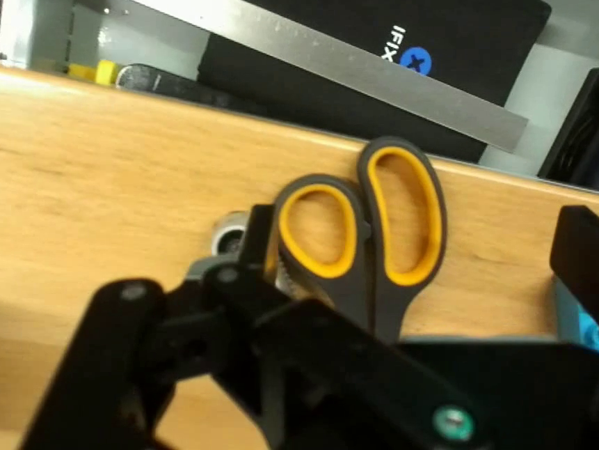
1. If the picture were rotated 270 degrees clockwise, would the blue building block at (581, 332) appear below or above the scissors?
Above
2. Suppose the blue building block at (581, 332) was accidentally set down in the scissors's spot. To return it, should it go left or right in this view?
Right
